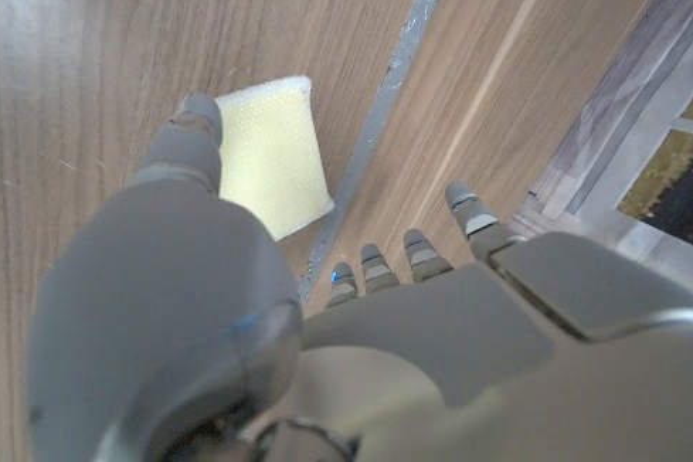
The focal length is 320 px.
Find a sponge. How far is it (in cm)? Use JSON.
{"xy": [271, 153], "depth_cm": 20.1}
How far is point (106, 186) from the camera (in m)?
0.19
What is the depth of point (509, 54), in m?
0.27
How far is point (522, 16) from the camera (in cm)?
25.9
